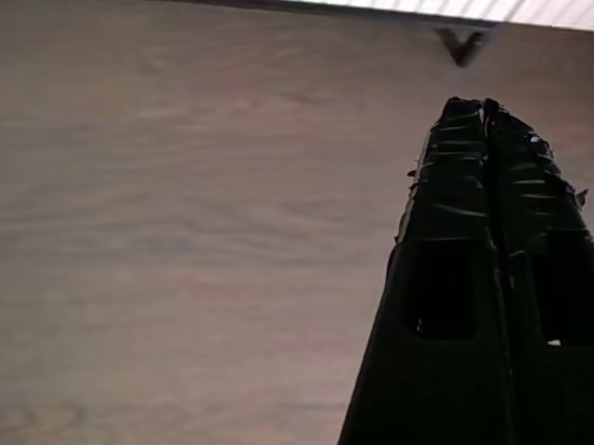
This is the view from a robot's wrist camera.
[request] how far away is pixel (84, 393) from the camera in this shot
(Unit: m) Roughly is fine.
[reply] 0.67 metres
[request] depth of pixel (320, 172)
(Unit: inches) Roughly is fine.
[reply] 28 inches
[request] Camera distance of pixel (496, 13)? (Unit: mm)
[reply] 617 millimetres
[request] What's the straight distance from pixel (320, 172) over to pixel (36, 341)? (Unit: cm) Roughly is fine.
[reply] 30 centimetres
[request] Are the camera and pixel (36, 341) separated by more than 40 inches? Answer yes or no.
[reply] No
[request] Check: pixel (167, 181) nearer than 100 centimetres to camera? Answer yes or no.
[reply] Yes
